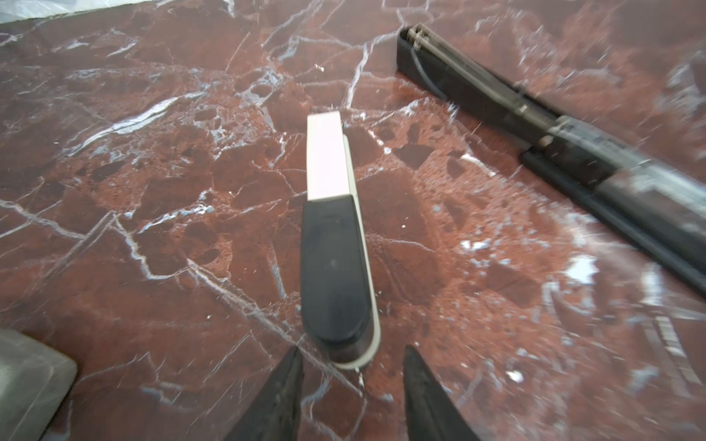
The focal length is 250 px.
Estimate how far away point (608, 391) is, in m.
0.133
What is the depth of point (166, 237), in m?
0.181
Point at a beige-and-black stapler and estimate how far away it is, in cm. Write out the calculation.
Location: (332, 244)
Edge pixels: (300, 247), (364, 236)
Apparent size = √((364 − 300)² + (247 − 236)²) = 65 px
Physical size ≈ 2.8 cm
Depth = focal length × physical size ÷ apparent size = 250 × 2.8 ÷ 65 = 10.8 cm
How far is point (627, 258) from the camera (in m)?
0.158
